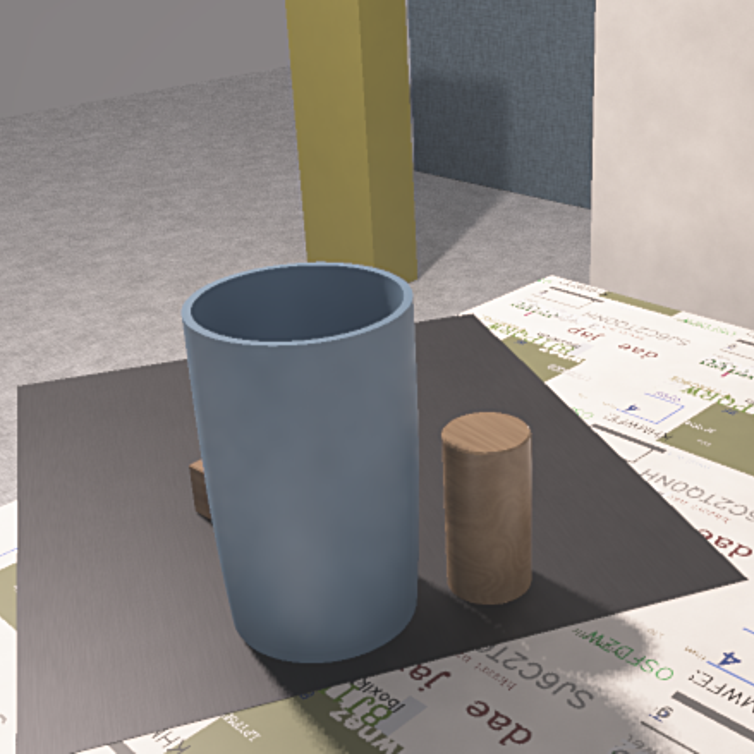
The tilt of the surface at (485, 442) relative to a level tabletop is 0 deg.
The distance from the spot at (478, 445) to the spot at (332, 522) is 0.080 m.
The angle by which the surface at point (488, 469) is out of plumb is 0 deg.
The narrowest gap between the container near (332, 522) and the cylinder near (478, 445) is 0.012 m.
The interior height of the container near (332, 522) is 0.154 m.
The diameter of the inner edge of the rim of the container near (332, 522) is 0.092 m.
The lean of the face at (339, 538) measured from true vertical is 2 deg.
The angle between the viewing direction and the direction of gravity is 65 deg.
